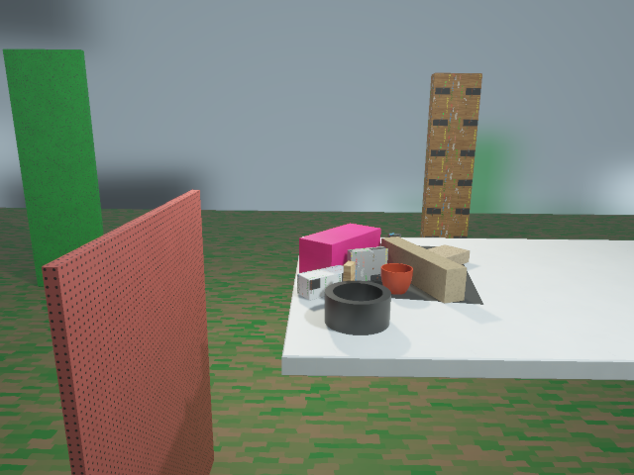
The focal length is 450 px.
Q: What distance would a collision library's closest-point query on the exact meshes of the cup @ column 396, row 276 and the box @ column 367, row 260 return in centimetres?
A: about 3.5 centimetres
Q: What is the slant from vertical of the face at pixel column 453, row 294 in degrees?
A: about 0 deg
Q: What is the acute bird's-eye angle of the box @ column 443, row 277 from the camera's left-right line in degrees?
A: about 70 deg
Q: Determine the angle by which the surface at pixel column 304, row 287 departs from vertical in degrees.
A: about 0 deg
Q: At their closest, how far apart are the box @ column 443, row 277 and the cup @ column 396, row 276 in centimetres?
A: about 1.8 centimetres
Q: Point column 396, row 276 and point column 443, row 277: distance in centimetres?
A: about 7.8 centimetres
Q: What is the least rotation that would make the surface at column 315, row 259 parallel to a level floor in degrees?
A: about 90 deg
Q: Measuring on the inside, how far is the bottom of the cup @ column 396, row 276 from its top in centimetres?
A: about 4.0 centimetres
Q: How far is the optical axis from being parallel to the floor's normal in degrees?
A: about 76 deg
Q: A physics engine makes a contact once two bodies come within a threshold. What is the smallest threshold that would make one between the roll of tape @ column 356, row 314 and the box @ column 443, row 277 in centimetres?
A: about 11.9 centimetres
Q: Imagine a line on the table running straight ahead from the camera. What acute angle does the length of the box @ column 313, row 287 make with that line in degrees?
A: about 55 deg
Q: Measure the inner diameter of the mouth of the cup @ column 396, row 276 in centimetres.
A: about 5.3 centimetres
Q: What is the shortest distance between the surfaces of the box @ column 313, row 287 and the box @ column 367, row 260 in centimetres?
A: about 1.9 centimetres
